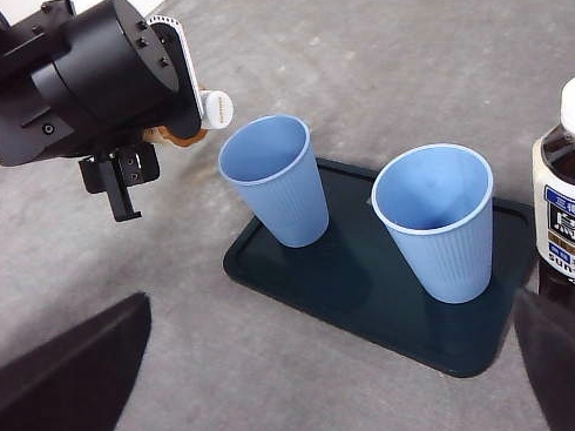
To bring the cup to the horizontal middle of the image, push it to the left.
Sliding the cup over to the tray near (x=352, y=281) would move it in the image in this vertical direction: down.
